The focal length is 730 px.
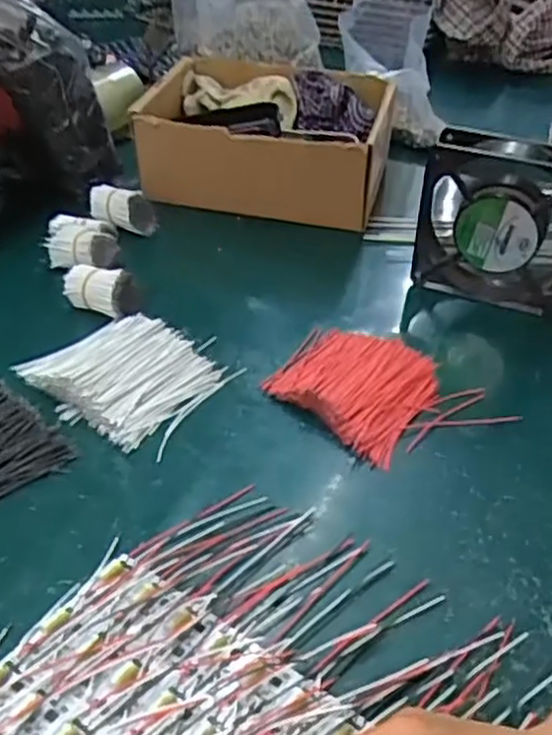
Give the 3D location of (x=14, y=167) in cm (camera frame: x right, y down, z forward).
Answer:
(-22.5, -17.2, 62.9)

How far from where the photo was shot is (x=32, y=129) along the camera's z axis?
1.979 ft

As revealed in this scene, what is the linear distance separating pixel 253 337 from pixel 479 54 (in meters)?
0.709

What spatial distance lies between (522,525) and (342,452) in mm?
109

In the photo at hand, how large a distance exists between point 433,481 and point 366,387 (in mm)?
79

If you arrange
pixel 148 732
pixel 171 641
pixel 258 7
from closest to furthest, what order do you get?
pixel 148 732
pixel 171 641
pixel 258 7

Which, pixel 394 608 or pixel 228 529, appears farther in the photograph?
pixel 228 529

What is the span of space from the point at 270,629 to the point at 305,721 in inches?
1.95

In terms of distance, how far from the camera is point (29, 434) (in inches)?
17.01

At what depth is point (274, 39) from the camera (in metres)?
0.711

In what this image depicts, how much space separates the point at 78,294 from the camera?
1.732 feet

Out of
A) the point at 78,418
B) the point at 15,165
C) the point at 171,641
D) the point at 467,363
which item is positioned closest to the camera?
the point at 171,641

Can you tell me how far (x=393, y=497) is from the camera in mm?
412

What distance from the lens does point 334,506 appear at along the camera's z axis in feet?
1.321

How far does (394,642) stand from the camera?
1.109 ft

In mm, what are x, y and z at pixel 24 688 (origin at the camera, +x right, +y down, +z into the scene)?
(-109, 139, 317)

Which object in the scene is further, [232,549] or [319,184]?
[319,184]

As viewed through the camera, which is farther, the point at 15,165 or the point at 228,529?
the point at 15,165

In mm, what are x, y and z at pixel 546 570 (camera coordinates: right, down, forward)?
(141, 106, 374)

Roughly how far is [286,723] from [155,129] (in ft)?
1.533

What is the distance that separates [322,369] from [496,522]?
5.85 inches

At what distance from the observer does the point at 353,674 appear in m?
0.323

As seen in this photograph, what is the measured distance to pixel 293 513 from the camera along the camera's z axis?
1.312ft
